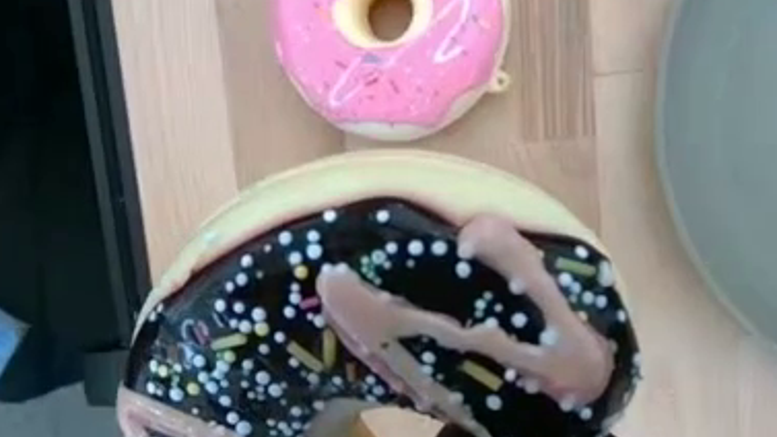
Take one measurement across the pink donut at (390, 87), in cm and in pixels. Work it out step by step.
Physical span: about 7.7 cm
Edges: (275, 36), (505, 36)
Apparent span = 505 - 275 = 230 px
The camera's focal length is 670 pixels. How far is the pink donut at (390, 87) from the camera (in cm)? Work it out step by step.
Depth = focal length * physical span / apparent span = 670 * 7.7 / 230 = 22.4 cm
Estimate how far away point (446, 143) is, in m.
0.243
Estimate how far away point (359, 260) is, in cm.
7.6
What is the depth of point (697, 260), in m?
0.212
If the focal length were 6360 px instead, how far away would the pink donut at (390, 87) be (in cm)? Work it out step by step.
Depth = focal length * physical span / apparent span = 6360 * 7.7 / 230 = 212.9 cm
